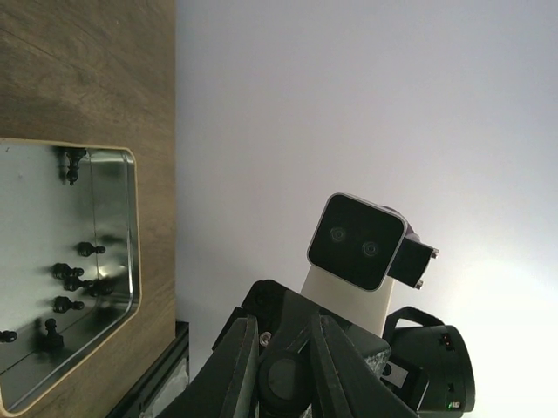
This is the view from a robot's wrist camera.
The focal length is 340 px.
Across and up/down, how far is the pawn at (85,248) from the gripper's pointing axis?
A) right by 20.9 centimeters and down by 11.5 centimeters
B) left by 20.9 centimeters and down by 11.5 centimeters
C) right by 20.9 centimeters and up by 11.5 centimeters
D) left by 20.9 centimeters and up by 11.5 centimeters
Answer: B
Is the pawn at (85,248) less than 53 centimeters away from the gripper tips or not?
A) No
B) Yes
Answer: B
